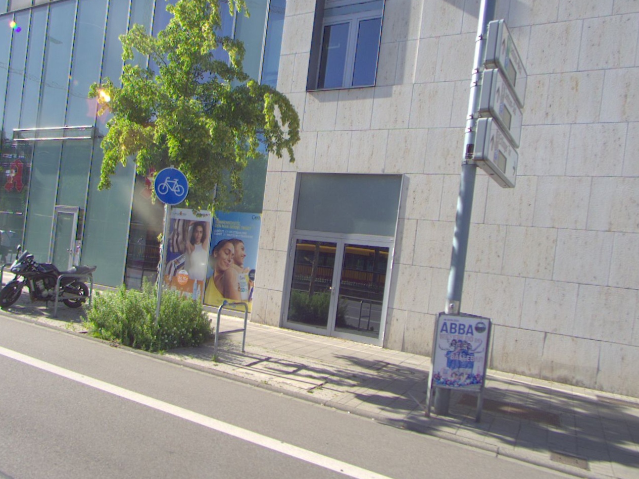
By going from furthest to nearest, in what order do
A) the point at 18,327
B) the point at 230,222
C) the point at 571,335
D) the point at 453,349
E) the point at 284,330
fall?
the point at 230,222, the point at 284,330, the point at 571,335, the point at 18,327, the point at 453,349

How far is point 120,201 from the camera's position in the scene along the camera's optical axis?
14407 millimetres

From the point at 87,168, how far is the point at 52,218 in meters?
2.11

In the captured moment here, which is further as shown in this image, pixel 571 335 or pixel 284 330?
pixel 284 330

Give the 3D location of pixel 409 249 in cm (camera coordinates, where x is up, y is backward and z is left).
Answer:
(-22, -1059, -181)

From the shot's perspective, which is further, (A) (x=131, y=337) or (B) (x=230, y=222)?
(B) (x=230, y=222)

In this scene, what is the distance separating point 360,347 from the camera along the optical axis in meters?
10.3

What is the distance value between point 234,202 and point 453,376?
4.96m

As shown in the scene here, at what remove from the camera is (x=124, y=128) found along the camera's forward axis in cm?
775

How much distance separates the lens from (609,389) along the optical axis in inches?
355

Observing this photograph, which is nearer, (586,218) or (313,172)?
(586,218)

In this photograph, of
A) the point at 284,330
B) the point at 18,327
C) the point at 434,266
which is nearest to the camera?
the point at 18,327

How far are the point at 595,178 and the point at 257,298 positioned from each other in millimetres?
7193

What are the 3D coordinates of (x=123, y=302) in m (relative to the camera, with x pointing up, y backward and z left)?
(-1.07, -8.47, 3.49)

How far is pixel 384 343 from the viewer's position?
10.6 meters

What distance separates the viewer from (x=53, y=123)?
1609 cm

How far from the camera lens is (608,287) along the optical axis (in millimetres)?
9219

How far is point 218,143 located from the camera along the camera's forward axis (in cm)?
761

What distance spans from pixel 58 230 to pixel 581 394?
1481 centimetres

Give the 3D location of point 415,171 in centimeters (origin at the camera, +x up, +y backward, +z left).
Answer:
(133, -1071, -194)

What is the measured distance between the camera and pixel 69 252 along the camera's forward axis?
598 inches

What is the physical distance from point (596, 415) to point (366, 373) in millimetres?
3182

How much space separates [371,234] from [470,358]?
16.6 ft
